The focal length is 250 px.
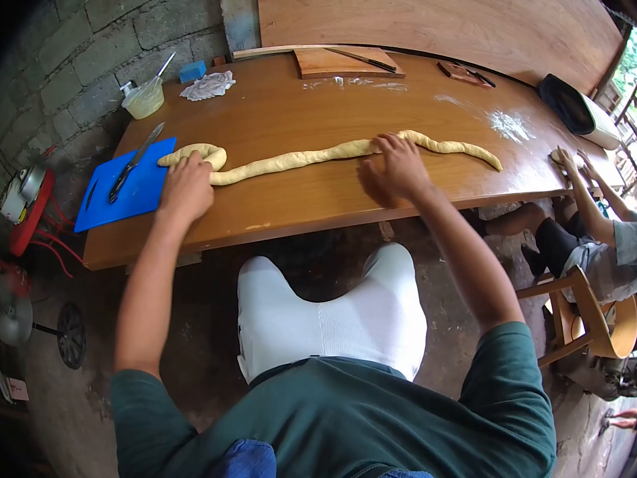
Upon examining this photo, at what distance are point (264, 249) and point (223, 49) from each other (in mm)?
967

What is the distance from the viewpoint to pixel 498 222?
988 mm

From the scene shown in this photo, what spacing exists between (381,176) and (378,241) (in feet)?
2.90

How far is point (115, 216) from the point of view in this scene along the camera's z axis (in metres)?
0.43

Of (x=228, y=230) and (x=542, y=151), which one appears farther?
(x=542, y=151)

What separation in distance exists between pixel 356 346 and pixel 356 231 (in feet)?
2.73

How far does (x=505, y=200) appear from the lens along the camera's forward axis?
49.0 cm

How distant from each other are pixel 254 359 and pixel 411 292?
44.1 centimetres

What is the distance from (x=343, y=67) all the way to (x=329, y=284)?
959mm

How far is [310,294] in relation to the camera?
3.872 ft

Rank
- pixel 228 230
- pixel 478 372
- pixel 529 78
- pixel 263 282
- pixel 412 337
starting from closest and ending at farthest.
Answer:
1. pixel 478 372
2. pixel 228 230
3. pixel 412 337
4. pixel 263 282
5. pixel 529 78

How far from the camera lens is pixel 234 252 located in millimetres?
1291

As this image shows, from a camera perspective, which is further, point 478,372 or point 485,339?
point 485,339

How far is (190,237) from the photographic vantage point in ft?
1.42

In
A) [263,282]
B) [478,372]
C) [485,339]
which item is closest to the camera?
[478,372]

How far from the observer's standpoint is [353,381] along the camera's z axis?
353 millimetres

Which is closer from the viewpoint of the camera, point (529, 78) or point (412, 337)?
point (412, 337)

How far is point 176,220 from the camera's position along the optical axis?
1.045 ft

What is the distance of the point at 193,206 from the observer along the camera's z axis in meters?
0.35

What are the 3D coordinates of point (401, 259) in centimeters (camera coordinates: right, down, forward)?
(23.4, 5.7, 66.6)

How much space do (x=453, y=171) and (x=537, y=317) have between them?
1309 mm

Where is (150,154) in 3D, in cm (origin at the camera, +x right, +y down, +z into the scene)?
(-44.9, -22.1, 50.9)

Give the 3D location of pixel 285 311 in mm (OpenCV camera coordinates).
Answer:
(-82, 179, 586)
